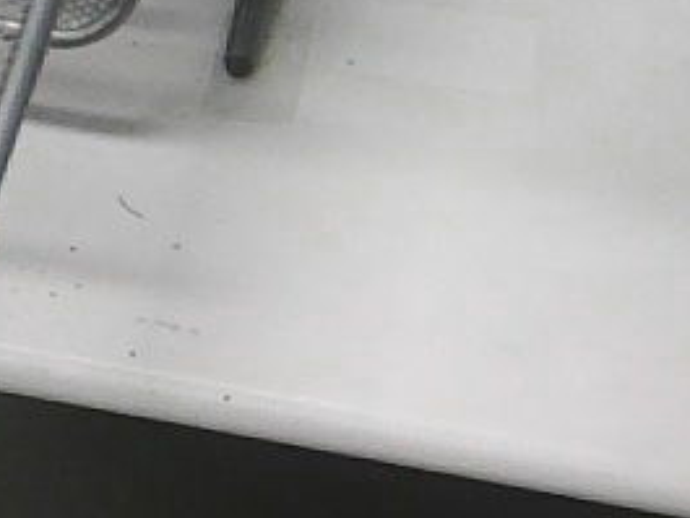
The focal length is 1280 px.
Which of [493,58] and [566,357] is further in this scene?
[493,58]

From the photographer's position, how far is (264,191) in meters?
0.410

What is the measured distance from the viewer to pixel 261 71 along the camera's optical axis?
0.429 m

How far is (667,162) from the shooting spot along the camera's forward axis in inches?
16.10

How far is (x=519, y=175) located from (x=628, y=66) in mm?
55

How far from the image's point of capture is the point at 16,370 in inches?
15.30

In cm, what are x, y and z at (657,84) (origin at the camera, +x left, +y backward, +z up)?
(-10.2, -42.2, 5.7)

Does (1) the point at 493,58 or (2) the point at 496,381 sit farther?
(1) the point at 493,58

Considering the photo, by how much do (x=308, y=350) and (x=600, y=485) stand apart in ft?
0.312

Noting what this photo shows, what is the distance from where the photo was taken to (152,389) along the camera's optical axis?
383mm

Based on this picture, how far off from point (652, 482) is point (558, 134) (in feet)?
0.386

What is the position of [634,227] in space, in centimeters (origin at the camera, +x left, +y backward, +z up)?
(-9.0, -39.9, 1.0)

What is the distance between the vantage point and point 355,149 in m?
0.415

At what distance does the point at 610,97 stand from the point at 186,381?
6.51 inches

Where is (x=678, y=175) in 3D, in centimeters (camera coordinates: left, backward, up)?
(-10.6, -40.7, 2.6)

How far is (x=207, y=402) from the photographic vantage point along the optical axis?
38.1cm

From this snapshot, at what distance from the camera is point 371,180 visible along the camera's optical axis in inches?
16.15

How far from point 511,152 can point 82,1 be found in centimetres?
14.0

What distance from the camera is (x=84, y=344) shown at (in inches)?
15.32

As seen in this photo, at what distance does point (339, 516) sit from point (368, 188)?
769 mm
